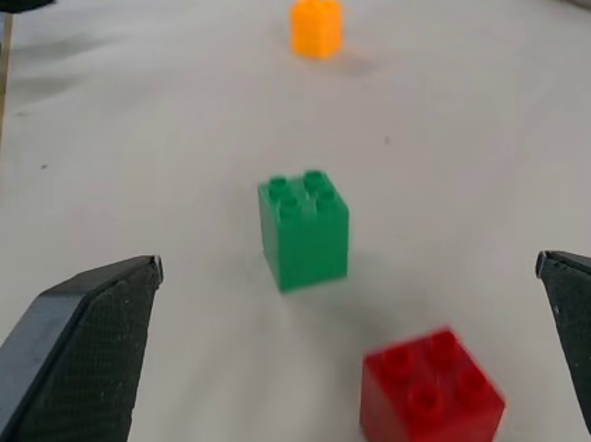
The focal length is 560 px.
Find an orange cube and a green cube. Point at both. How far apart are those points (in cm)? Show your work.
Orange cube: at (317, 25), depth ≈ 42.3 cm
Green cube: at (303, 230), depth ≈ 21.6 cm
Offset in the image plane ≈ 15.4 cm
Depth offset = 42.3 - 21.6 = 20.7 cm
Total distance = sqrt(offset in the image plane^2 + depth offset^2) = sqrt(15.4^2 + 20.7^2) = 25.8 cm
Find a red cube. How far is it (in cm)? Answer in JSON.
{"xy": [433, 410], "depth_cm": 14.3}
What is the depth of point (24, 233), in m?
0.260
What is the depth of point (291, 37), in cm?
47.5
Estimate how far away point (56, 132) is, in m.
0.341
